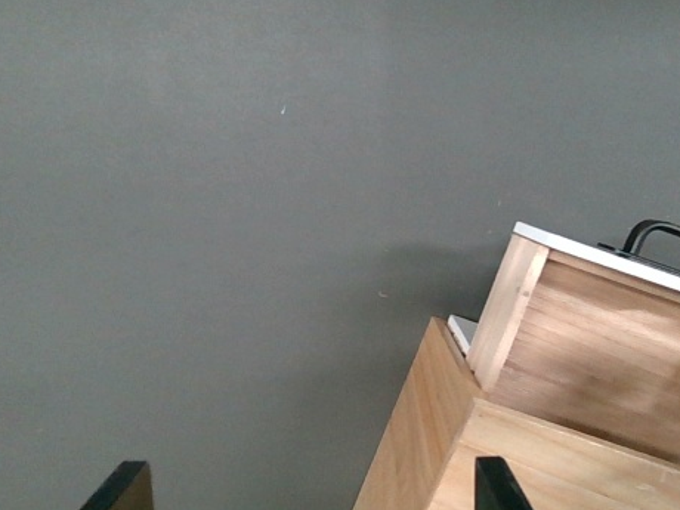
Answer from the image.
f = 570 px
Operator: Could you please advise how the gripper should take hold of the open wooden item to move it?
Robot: Grasp it by the black handle and move it gently.
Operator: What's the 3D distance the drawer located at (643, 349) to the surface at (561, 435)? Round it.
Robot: The 3D distance between the drawer located at (643, 349) and the surface at (561, 435) comes to 13 centimeters.
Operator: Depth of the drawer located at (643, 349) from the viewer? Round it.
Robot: The drawer located at (643, 349) sits 45 centimeters from the camera.
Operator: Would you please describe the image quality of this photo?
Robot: Slightly grainy, but reasonably clear.
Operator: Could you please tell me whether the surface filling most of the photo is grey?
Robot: Yes, it is grey.
